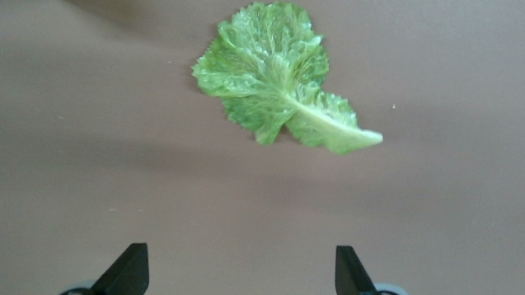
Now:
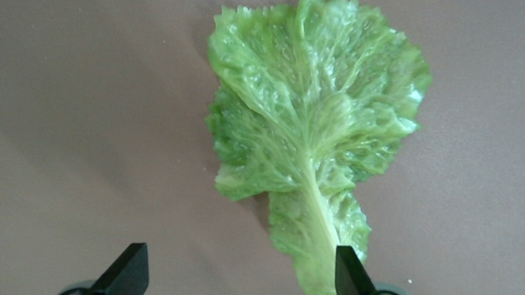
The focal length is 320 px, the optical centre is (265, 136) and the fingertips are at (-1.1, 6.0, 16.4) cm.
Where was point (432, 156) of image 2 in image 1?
[346, 40]
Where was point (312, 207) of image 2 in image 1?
[307, 114]
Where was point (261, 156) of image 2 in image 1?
[267, 112]
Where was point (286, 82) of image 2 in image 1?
[246, 72]
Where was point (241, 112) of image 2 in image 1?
[241, 101]
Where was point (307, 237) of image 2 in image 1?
[318, 129]
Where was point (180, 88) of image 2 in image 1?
[206, 115]
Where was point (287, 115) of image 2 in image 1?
[259, 86]
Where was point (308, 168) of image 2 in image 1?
[289, 99]
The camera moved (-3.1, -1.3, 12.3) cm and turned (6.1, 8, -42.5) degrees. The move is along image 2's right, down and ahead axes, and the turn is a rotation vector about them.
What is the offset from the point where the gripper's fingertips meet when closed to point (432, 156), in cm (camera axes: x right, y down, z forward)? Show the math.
Match in image 1: (346, 40)
Lens distortion: small
Without the rotation = (346, 40) rotated by (-6.1, -8, 42.5) degrees = (332, 136)
Parallax in x = 332 - 432 = -100 px
Pixels from centre = 332 - 265 = 67 px
Depth = (focal length × move right - pixels from centre × move ahead) / parallax = (320 × (-3.1) - 67 × 12.3) / (-100) = (-992 - 824.1) / (-100) = -1816.1 / (-100) = 18.2 cm
Right of the camera = (x - centre x) × depth / focal length = (432 - 265) × 18.2 / 320 = 9.5 cm
Down from the camera = (y - centre y) × depth / focal length = (156 - 136) × 18.2 / 320 = 1.1 cm
Offset = (right, down, depth) - fingertips = (9.5, 1.1, 18.2) - (-1.1, 6.0, 16.4) = (10.6, -4.9, 1.8) cm
Between the fingers? no
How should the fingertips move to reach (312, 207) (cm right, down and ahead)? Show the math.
Match in image 1: (307, 114)
Lens distortion: small
Without the rotation = (307, 114) rotated by (-6.1, -8, 42.5) degrees = (258, 163)
Parallax in x = 258 - 312 = -54 px
Pixels from centre = 258 - 265 = -7 px
Depth = (focal length × move right - pixels from centre × move ahead) / parallax = (320 × (-3.1) - (-7) × 12.3) / (-54) = (-992 - (-86.1)) / (-54) = -905.9 / (-54) = 16.8 cm
Right of the camera = (x - centre x) × depth / focal length = (312 - 265) × 16.8 / 320 = 2.5 cm
Down from the camera = (y - centre y) × depth / focal length = (207 - 136) × 16.8 / 320 = 3.7 cm
Offset = (right, down, depth) - fingertips = (2.5, 3.7, 16.8) - (-1.1, 6.0, 16.4) = (3.6, -2.3, 0.4) cm
Between the fingers? no
